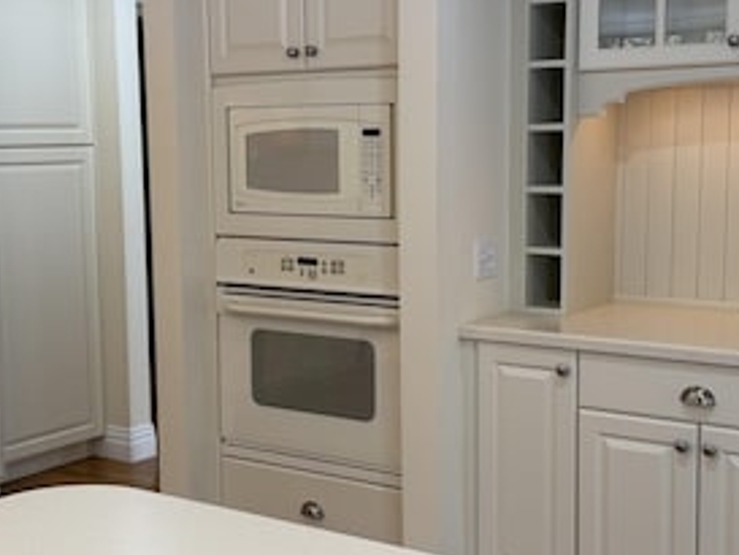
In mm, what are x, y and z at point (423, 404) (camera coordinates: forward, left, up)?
(3338, -145, -345)

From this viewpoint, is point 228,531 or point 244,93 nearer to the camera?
point 228,531

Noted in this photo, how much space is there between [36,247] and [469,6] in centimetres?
213

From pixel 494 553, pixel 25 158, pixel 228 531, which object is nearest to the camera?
pixel 228 531

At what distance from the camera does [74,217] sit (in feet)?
15.7

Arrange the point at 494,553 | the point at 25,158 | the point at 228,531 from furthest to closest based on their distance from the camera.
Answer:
the point at 25,158
the point at 494,553
the point at 228,531

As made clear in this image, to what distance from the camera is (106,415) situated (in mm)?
5011

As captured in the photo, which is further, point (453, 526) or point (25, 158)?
point (25, 158)

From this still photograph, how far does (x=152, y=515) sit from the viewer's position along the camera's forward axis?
5.38 feet

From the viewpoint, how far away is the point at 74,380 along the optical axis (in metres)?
4.86

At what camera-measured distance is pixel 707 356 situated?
2.98m

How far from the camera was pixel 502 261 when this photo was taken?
11.6 ft

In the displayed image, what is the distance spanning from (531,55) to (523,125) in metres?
0.20

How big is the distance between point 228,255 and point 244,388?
1.34 ft

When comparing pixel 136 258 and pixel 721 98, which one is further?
pixel 136 258

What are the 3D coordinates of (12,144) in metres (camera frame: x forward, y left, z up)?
(4.49, 1.32, 0.49)

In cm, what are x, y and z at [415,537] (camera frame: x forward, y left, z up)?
(340, -13, -72)

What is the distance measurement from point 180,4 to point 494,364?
55.3 inches

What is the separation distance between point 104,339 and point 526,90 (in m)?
2.29

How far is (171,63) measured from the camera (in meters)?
3.64

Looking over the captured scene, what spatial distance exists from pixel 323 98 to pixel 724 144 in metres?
1.13

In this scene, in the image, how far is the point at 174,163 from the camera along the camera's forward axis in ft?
12.1

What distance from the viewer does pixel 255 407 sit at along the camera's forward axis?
373 centimetres
